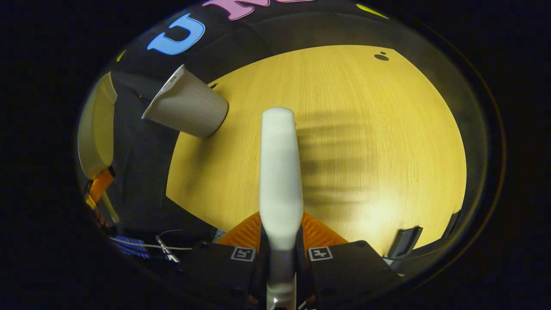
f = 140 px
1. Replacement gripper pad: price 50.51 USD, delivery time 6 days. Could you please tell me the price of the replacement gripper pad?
The replacement gripper pad costs 50.51 USD.
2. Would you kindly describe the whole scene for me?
A wide, round fisheye view shows a light wooden surface with a pale cup-like container tilted near its edge. A gripper with orange parts and black-and-white square markers holds a long white object in the middle. Large colourful letters appear on a dark area at the top, and the corners of the picture are black.
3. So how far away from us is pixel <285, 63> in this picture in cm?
Approx. 41 cm
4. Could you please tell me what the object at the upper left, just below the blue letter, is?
A pale cup-like container
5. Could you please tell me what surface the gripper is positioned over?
The gripper is over a light wood-grain surface.
